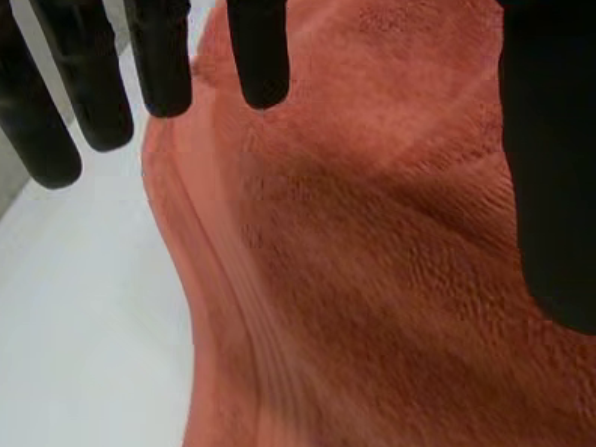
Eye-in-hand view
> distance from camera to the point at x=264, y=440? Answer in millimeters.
221
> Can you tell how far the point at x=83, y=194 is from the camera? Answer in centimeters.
51.8
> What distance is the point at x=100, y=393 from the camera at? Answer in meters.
0.318
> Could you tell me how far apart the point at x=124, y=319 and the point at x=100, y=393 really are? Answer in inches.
1.9
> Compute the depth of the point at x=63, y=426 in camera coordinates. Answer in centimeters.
32.3
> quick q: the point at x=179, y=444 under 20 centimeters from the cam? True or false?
false
